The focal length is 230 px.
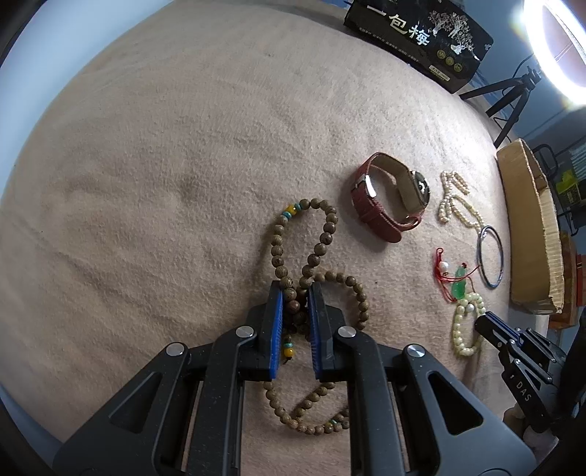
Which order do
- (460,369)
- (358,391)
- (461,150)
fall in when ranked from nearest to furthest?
(358,391)
(460,369)
(461,150)

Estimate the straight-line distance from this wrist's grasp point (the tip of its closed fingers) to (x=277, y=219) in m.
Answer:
0.04

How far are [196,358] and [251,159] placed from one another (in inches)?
4.69

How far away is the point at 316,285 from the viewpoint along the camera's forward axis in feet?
0.38

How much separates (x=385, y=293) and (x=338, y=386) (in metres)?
0.07

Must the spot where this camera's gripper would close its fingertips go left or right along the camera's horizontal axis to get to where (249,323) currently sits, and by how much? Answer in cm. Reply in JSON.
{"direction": "left", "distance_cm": 1.8}

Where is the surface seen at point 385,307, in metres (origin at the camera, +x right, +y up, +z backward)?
(0.062, -0.051, -0.136)

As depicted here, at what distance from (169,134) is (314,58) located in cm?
17.3

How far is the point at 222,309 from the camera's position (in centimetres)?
11.5

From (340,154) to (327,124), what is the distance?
0.097 feet

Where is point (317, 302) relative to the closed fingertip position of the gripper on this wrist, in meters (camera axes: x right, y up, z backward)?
(0.011, 0.002, 0.030)

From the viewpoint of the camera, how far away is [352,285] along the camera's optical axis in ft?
0.43

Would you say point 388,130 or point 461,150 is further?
point 461,150

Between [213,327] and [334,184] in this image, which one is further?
[334,184]

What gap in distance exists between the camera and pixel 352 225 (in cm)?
14.5

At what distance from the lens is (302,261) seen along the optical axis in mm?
132

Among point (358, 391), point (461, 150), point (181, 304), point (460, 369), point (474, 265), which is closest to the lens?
point (358, 391)

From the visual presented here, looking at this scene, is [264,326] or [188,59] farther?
[188,59]

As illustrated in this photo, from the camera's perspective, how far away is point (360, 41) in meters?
0.24

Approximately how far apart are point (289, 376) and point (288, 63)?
0.26 m

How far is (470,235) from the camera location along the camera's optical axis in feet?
0.58

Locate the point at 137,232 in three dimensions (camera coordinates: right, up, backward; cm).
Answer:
(-9.4, -0.1, -11.2)

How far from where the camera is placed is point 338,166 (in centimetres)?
15.5

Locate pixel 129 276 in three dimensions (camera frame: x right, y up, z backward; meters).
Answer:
(-0.097, -0.027, -0.105)

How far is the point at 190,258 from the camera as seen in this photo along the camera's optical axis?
0.12 meters

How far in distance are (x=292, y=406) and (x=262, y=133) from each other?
18.2 cm

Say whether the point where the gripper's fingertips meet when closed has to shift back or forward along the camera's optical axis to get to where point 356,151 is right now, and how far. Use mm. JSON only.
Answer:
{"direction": "forward", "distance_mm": 33}
